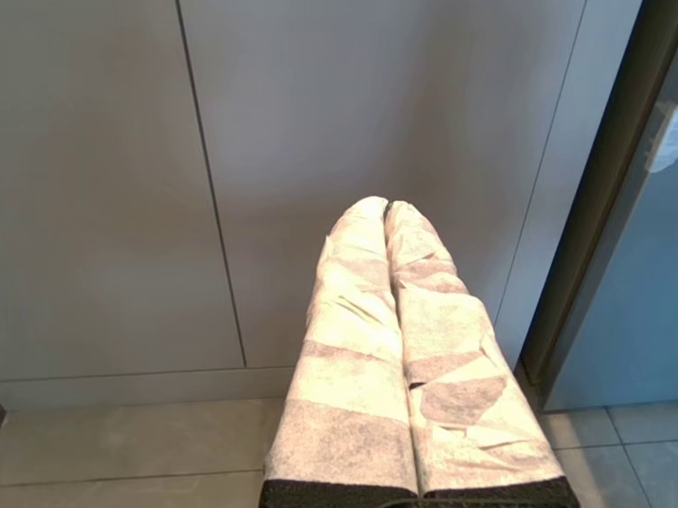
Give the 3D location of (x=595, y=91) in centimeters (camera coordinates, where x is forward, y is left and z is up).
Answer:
(75.4, -33.0, 21.0)

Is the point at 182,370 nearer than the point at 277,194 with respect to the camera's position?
No

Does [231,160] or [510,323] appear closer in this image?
[231,160]

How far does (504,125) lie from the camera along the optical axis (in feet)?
2.542

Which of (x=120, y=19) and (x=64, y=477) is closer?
(x=120, y=19)

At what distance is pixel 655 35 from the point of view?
0.704m

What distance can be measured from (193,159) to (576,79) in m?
0.500

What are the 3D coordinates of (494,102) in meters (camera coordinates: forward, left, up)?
(0.749, -0.198, 0.195)

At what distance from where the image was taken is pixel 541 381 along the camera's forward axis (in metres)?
1.132

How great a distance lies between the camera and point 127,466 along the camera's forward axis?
1060 mm

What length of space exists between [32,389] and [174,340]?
0.304 m

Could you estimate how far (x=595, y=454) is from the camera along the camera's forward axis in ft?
3.598

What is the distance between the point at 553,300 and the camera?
1025mm

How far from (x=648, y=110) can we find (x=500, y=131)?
0.588 ft

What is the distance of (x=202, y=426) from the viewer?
1121 mm

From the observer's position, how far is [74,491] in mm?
1024

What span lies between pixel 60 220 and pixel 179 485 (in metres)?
0.521

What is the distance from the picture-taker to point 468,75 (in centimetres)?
71.9

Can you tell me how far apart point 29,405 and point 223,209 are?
62.6 cm

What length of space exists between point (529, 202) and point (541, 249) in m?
0.105

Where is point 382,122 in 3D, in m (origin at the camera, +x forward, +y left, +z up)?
(0.753, -0.055, 0.171)
